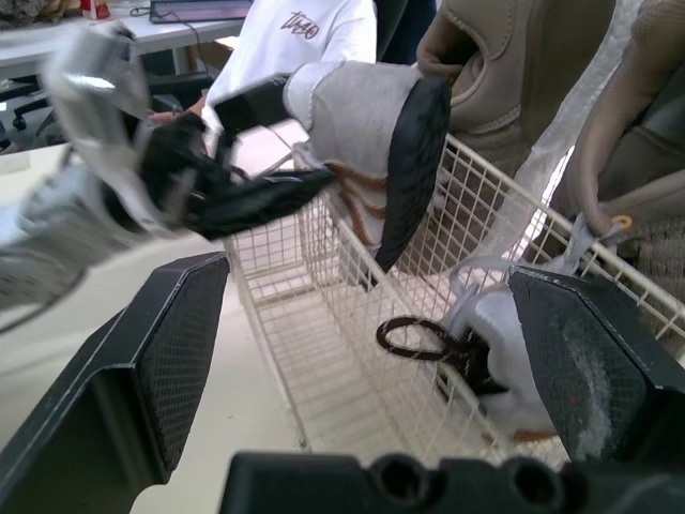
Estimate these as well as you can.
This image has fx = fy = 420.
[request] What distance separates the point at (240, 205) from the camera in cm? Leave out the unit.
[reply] 21.4
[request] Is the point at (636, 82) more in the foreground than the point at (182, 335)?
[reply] Nope.
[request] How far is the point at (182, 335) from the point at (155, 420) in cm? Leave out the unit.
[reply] 1.4
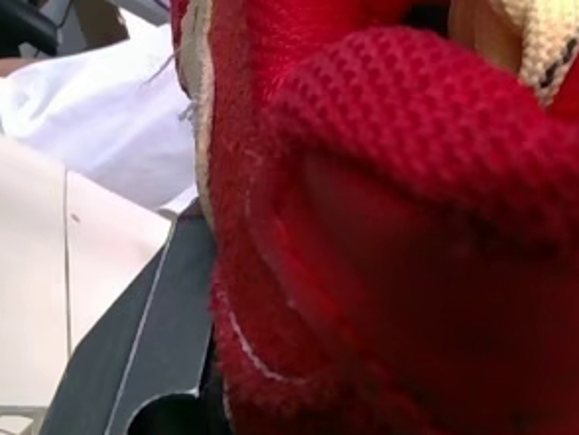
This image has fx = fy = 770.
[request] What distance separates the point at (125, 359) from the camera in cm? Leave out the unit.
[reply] 6.7
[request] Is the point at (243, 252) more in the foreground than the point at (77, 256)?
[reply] Yep.
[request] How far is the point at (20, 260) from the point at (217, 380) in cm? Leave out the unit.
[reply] 54.0
